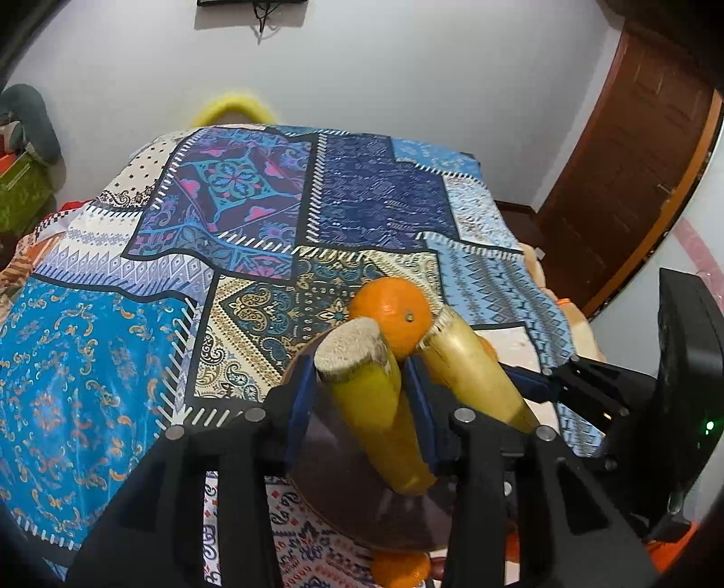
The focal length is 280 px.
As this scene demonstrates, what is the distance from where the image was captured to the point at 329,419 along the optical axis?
17.2 centimetres

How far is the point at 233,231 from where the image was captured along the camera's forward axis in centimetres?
26.7

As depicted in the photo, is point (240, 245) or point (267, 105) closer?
point (240, 245)

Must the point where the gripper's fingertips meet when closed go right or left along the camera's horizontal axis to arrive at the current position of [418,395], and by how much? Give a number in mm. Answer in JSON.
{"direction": "right", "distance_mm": 19}

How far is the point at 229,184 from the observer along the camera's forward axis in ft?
0.96

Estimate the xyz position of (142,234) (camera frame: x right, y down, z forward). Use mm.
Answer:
(-233, -60, 222)

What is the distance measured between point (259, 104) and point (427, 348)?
44.88 inches

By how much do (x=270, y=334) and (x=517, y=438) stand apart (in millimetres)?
196

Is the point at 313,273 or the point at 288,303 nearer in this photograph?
the point at 288,303

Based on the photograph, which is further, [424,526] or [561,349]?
[561,349]

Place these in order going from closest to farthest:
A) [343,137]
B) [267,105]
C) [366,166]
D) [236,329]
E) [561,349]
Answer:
[236,329] < [561,349] < [366,166] < [343,137] < [267,105]

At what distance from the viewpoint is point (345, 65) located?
836 mm

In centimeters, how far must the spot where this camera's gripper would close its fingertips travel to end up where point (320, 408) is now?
6.9

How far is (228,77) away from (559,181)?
2112 mm

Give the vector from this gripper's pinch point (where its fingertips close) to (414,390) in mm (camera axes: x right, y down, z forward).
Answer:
(18, 0, -38)

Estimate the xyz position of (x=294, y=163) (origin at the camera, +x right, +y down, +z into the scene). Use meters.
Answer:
(-0.098, -0.184, 0.363)

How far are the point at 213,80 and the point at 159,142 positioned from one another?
760 millimetres

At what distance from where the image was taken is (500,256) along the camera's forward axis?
0.37m

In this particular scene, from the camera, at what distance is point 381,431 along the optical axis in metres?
0.11

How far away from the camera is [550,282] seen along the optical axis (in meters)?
1.57

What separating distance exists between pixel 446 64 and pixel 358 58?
413 millimetres

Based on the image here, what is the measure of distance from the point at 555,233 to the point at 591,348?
180.9cm

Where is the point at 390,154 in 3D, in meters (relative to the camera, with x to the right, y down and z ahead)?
(0.046, -0.224, 0.417)

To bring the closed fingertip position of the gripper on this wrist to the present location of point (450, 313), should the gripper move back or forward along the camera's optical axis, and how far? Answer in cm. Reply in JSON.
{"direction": "forward", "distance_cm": 2.6}

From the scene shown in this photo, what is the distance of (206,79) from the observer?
690mm

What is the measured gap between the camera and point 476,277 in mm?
333

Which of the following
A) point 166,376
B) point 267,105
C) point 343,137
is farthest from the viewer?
point 267,105
